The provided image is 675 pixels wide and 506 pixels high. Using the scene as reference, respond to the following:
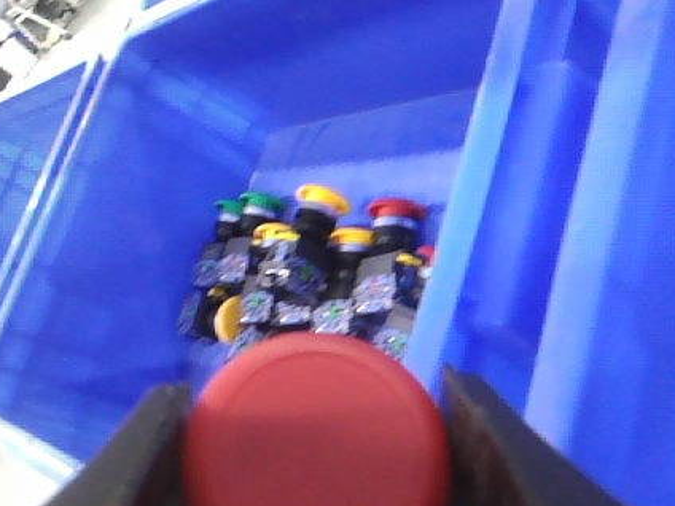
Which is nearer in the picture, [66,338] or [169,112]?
[66,338]

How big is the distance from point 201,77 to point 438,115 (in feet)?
0.698

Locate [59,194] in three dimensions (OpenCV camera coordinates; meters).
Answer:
(-0.215, -0.045, 0.598)

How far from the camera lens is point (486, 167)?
0.908 feet

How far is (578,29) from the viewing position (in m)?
0.315

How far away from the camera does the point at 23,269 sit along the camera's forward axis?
58.2 cm

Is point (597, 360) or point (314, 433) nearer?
point (314, 433)

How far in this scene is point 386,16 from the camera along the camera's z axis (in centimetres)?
48.7

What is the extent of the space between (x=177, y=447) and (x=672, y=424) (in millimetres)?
190

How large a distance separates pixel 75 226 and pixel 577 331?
0.469 m

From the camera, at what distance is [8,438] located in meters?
0.474

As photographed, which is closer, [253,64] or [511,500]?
[511,500]

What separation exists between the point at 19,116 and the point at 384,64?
0.567 meters

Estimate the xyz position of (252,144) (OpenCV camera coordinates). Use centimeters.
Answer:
(-7.8, -10.0, 71.0)

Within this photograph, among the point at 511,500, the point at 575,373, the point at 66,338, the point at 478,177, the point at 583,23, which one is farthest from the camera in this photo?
the point at 66,338

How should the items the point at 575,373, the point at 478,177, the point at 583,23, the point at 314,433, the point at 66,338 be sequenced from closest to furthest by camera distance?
the point at 314,433 < the point at 575,373 < the point at 478,177 < the point at 583,23 < the point at 66,338

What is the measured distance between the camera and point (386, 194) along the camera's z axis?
1.870 ft

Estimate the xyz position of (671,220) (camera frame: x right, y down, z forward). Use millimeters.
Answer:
(102, -10, 247)

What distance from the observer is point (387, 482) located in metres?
0.109

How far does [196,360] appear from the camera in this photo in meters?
0.652

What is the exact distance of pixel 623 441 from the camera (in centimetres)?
22.9

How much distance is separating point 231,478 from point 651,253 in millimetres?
174

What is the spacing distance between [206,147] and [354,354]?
1.921 feet
